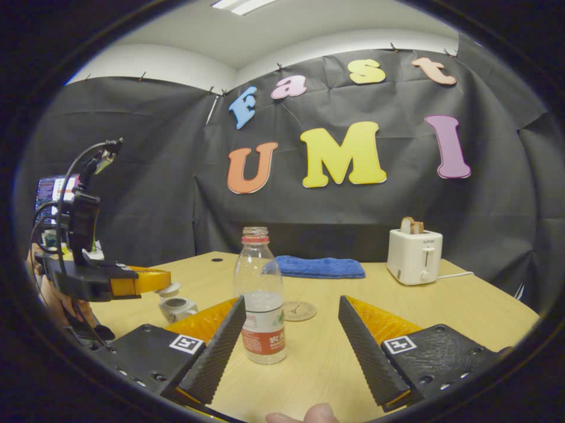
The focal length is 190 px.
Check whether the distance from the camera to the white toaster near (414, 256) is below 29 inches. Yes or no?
Yes
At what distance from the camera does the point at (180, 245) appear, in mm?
1031
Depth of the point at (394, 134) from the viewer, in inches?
23.5
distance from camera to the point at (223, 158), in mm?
1070
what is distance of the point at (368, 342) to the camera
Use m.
0.067
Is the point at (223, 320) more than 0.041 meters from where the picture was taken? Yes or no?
Yes
